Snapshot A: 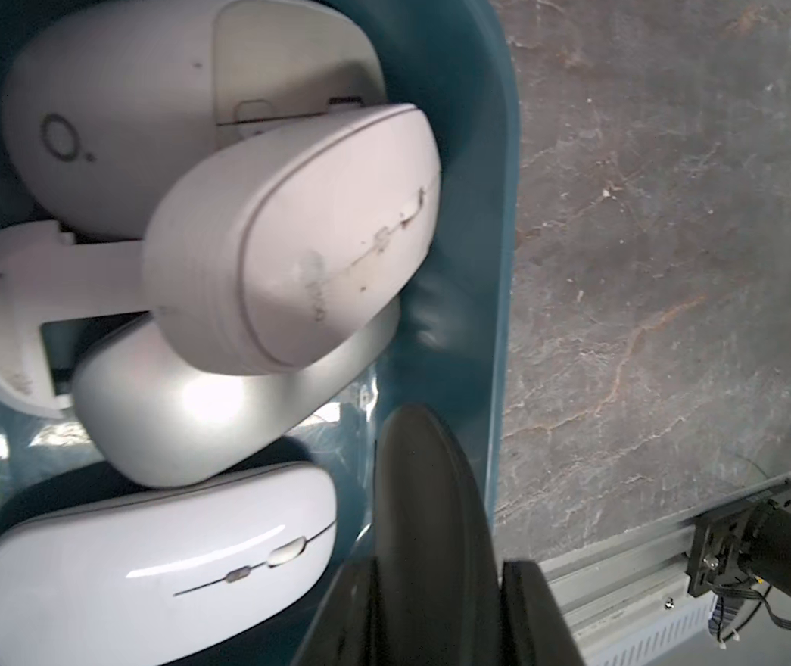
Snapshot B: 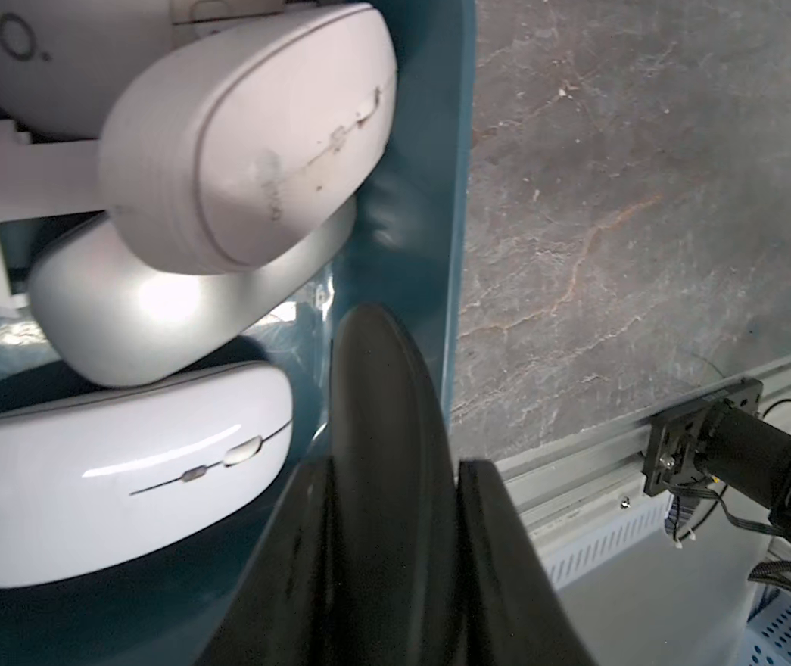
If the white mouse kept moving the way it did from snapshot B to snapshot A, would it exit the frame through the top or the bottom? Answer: the bottom
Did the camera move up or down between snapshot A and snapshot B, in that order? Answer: down
